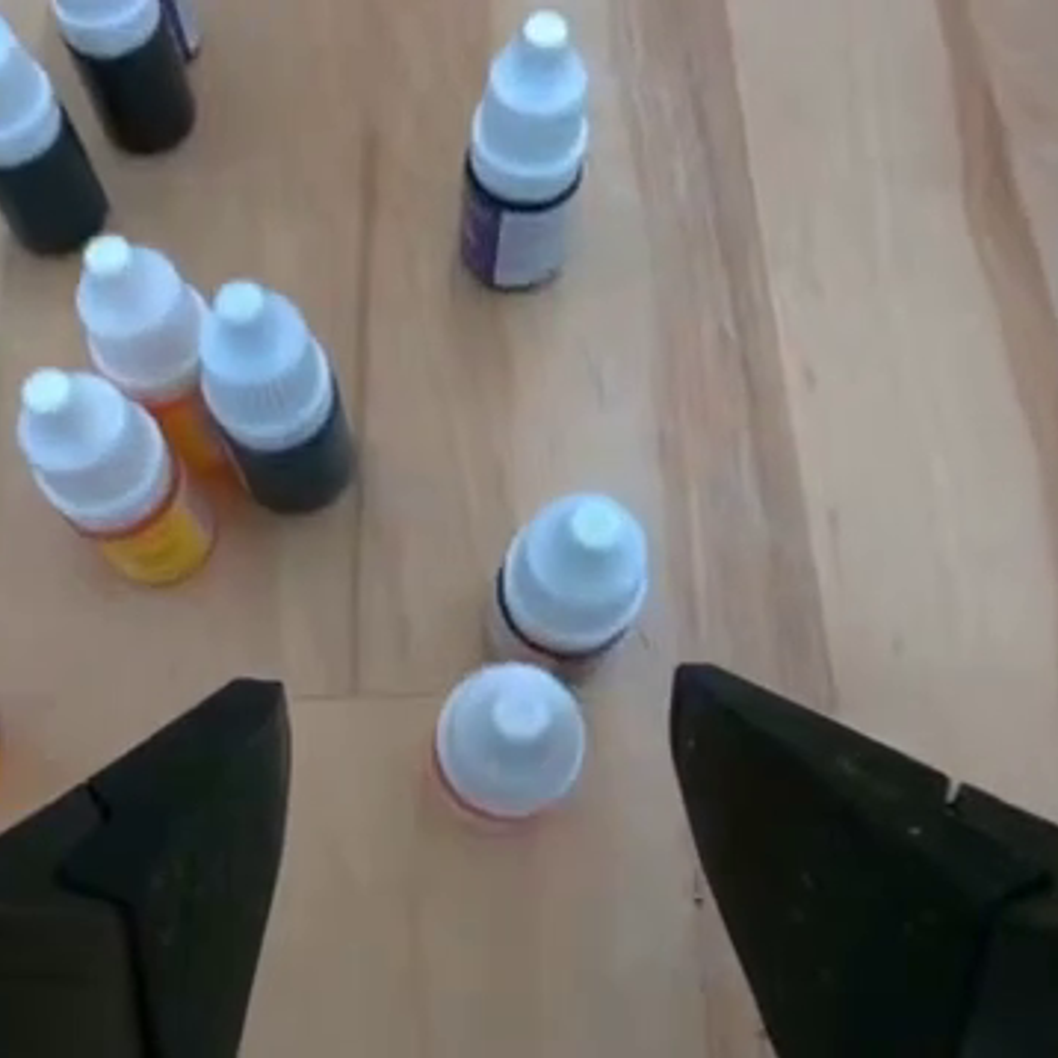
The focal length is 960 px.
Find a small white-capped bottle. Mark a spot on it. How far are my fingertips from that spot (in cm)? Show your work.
Where the fingertips would meet: at (486, 701), depth ≈ 10.9 cm
Small white-capped bottle: at (574, 574), depth ≈ 11.0 cm
Forward = object depth - fingertip depth = 11.0 - 10.9 = 0.1 cm
Right of the fingertips ≈ 1.0 cm
Down from the fingertips ≈ -1.4 cm
Total distance = √(forward² + right² + down²) = √(0.1² + 1.0² + (-1.4)²) = 1.7 cm
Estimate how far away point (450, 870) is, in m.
0.139
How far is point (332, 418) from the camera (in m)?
0.142
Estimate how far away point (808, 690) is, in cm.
14.5
